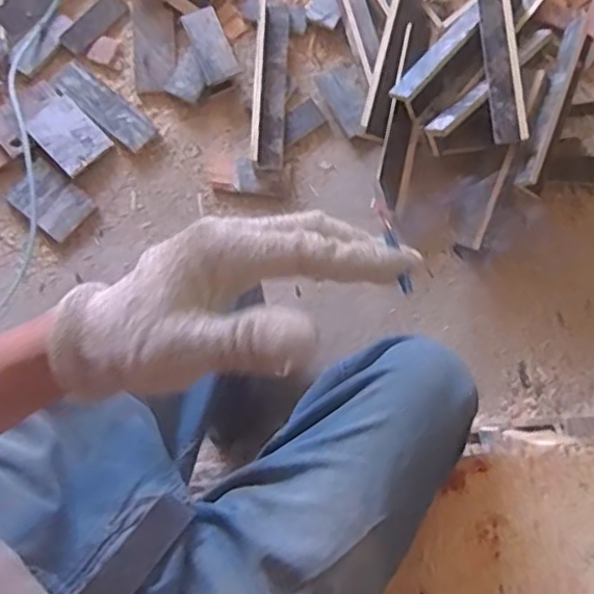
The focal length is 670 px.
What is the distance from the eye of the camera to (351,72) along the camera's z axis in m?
1.455

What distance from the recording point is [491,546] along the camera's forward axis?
621mm

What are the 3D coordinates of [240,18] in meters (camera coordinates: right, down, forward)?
(-0.124, -0.626, 1.486)

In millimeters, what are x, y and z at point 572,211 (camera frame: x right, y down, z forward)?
(568, -176, 1344)

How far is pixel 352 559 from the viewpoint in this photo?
536mm

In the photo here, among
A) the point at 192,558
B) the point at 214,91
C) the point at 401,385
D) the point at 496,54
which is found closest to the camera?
the point at 192,558

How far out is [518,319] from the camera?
1309 millimetres

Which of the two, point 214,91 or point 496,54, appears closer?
point 496,54

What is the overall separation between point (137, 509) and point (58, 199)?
3.369 ft

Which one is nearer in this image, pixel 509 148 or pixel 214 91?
pixel 509 148

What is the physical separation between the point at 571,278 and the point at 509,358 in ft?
0.672

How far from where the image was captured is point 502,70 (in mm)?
1261

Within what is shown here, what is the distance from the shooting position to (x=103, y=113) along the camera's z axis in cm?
146.7

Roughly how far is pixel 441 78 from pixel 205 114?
1.660 feet

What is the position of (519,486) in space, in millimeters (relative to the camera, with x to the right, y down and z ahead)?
(211, 177, 632)

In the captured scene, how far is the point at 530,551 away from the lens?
0.616 metres

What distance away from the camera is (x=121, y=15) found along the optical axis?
1.507 m

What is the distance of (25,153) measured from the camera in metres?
1.441

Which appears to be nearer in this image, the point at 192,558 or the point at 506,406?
the point at 192,558

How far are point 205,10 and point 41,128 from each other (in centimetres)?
43.0

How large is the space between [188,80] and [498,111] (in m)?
0.652

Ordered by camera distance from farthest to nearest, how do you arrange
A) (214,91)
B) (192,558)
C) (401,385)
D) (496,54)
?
(214,91) → (496,54) → (401,385) → (192,558)

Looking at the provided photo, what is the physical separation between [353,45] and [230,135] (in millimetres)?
332
